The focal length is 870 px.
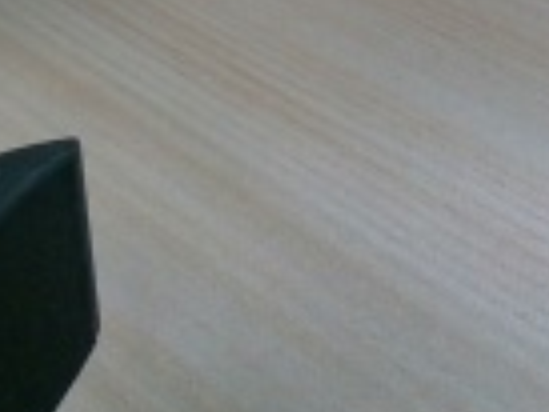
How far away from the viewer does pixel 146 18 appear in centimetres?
16.5

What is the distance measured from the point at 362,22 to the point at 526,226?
5.2 cm

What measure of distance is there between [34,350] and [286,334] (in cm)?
5.3

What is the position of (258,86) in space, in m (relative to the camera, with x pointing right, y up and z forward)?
(-0.002, 0.021, 0.152)

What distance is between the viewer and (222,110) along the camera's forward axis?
0.150 metres

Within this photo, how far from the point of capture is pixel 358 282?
129 mm

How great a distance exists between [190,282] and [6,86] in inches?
2.15

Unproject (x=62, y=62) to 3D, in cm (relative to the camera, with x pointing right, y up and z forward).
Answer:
(-3.7, 2.6, 16.2)

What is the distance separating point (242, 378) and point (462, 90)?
0.060 metres

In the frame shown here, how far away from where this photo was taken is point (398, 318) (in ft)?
0.409

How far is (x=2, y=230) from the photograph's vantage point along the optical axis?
0.236 ft

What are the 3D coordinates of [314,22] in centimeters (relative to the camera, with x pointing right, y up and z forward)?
(0.8, 3.4, 15.9)

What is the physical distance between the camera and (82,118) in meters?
0.153

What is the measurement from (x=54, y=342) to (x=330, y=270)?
0.056 metres

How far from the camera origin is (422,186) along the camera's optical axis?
0.447 feet

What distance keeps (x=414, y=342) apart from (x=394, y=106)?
0.140 feet

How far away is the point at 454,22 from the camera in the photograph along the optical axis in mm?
155

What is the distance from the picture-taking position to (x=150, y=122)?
0.496ft
